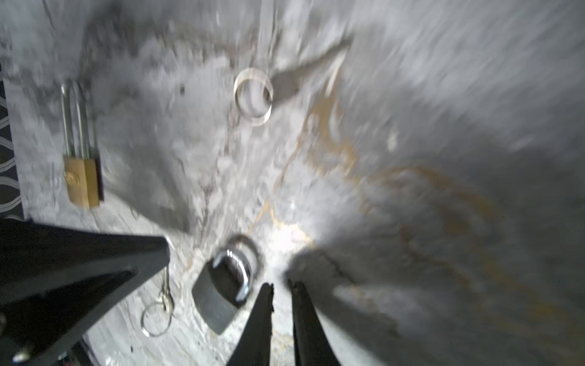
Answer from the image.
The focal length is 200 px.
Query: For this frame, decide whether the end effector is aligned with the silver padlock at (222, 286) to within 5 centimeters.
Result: yes
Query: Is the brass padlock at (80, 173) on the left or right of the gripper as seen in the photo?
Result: left
